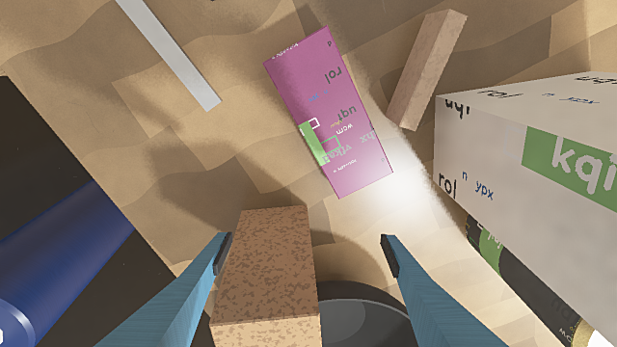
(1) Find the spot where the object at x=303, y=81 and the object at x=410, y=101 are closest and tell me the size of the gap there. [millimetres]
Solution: 13
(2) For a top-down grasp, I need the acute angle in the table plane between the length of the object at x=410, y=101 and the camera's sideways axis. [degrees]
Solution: 73
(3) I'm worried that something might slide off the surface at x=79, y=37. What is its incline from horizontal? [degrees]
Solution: 0
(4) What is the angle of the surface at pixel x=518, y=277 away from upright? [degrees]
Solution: 0
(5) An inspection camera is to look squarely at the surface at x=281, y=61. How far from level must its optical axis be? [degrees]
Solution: 90
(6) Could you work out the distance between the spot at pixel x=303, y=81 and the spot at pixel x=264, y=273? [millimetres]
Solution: 113
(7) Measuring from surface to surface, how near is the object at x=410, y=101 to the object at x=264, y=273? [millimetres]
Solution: 89
